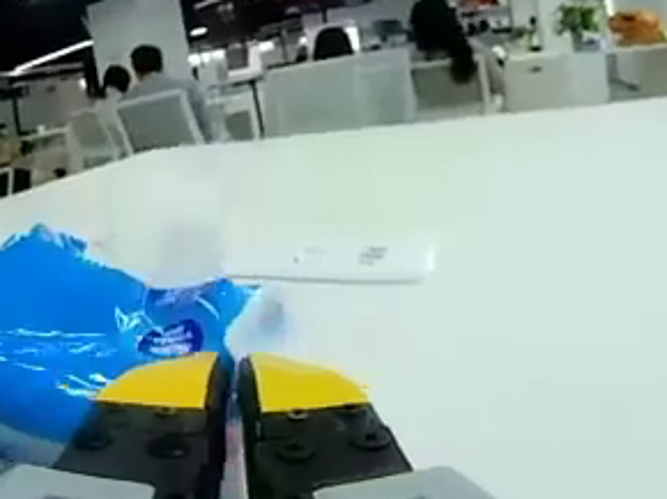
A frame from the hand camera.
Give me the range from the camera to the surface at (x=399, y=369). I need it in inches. 8.1 inches.
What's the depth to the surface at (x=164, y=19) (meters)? 4.266 meters.
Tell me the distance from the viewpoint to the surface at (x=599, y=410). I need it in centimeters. 15.3 centimeters.
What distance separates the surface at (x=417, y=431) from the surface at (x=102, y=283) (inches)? 4.9 inches.
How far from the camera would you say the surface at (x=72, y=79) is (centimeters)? 436.6 centimeters.
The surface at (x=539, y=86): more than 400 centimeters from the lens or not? No.
